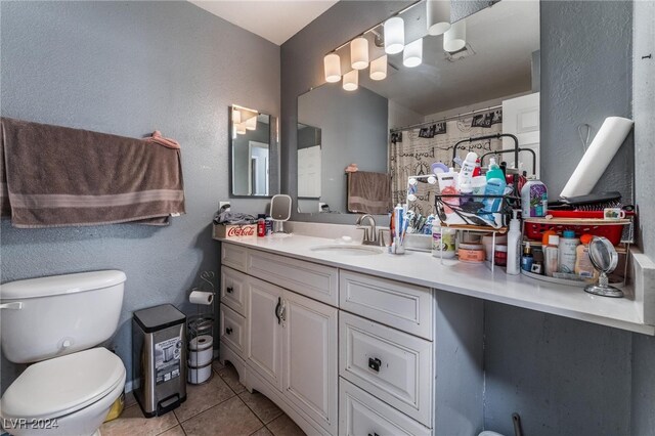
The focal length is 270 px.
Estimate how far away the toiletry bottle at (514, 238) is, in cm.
87.5
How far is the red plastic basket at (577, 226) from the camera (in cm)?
78.8
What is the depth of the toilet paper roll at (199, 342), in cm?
167.8
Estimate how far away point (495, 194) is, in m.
0.865
